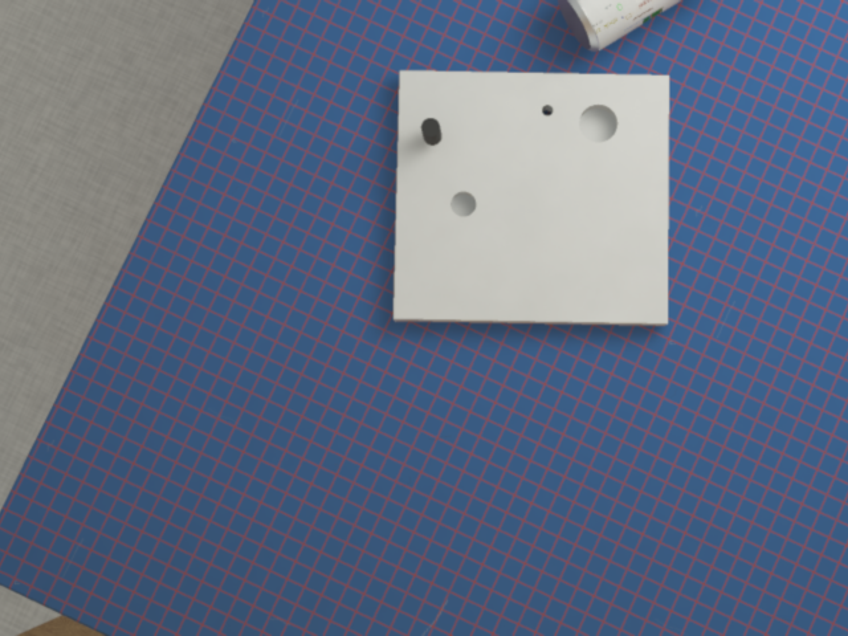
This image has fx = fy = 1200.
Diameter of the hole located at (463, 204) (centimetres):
1.9
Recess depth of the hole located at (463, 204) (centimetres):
1.1
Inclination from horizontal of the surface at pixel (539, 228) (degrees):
0
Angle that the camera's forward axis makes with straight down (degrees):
6
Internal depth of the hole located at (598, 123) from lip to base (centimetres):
1.2
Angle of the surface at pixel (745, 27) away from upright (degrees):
90
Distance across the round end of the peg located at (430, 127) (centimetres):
1.4
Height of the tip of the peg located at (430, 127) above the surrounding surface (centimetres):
2.8
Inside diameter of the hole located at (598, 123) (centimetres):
2.8
